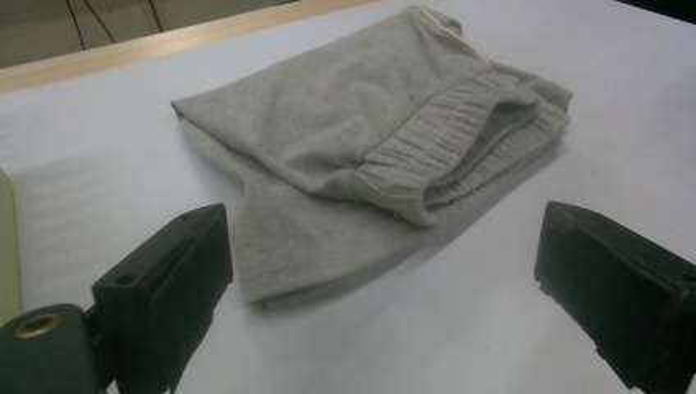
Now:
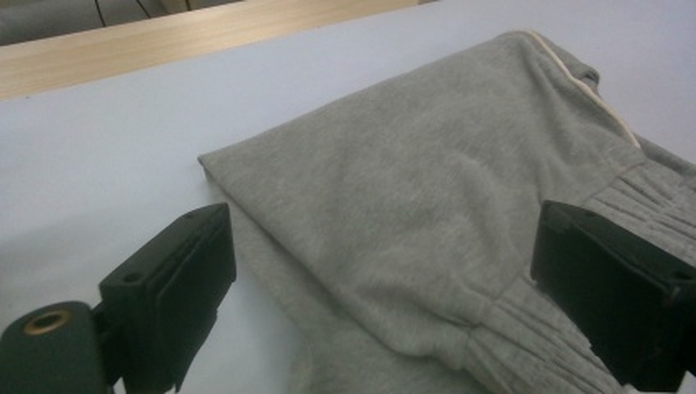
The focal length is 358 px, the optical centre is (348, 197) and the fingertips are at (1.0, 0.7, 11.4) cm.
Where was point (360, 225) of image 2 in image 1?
[288, 130]
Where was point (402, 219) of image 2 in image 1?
[318, 122]
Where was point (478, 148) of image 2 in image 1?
[374, 76]
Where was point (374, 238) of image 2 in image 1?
[298, 136]
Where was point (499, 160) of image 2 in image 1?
[388, 80]
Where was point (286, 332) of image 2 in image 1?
[232, 189]
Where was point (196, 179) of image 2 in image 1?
[170, 125]
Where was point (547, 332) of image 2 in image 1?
[405, 158]
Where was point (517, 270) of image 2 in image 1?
[390, 132]
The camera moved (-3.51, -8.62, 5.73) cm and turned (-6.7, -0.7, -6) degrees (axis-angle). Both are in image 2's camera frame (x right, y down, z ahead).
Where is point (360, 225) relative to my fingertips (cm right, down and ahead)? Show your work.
Match in image 1: (288, 130)
Lens distortion: small
Without the rotation = (288, 130) rotated by (6.7, 0.7, 6) degrees = (300, 80)
Disparity in y = 80 - 225 = -145 px
Pixels from centre = 80 - 197 = -117 px
Depth = (focal length * move down - pixels from centre * move ahead) / disparity = (358 * (-8.62) - (-117) * 5.73) / (-145) = (-3085.96 - (-670.41)) / (-145) = -2415.55 / (-145) = 16.7 cm
Right of the camera = (x - centre x) * depth / focal length = (360 - 348) * 16.7 / 358 = 0.6 cm
Down from the camera = (y - centre y) * depth / focal length = (225 - 197) * 16.7 / 358 = 1.3 cm
Offset = (right, down, depth) - fingertips = (0.6, 1.3, 16.7) - (1.0, 0.7, 11.4) = (-0.4, 0.6, 5.3) cm
Between the fingers? no
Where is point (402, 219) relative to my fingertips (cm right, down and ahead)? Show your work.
Match in image 1: (318, 122)
Lens distortion: small
Without the rotation = (318, 122) rotated by (6.7, 0.7, 6) degrees = (332, 75)
Disparity in y = 75 - 219 = -144 px
Pixels from centre = 75 - 197 = -122 px
Depth = (focal length * move down - pixels from centre * move ahead) / disparity = (358 * (-8.62) - (-122) * 5.73) / (-144) = (-3085.96 - (-699.06)) / (-144) = -2386.9 / (-144) = 16.6 cm
Right of the camera = (x - centre x) * depth / focal length = (402 - 348) * 16.6 / 358 = 2.5 cm
Down from the camera = (y - centre y) * depth / focal length = (219 - 197) * 16.6 / 358 = 1.0 cm
Offset = (right, down, depth) - fingertips = (2.5, 1.0, 16.6) - (1.0, 0.7, 11.4) = (1.5, 0.3, 5.2) cm
Between the fingers? no
